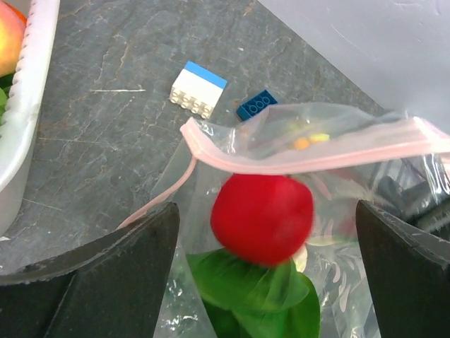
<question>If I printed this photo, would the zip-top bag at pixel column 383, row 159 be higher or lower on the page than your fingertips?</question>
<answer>higher</answer>
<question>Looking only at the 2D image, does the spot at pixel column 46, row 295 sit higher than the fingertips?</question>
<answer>no</answer>
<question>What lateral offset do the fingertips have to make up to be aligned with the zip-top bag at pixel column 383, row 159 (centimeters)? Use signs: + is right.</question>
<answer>+4.2</answer>
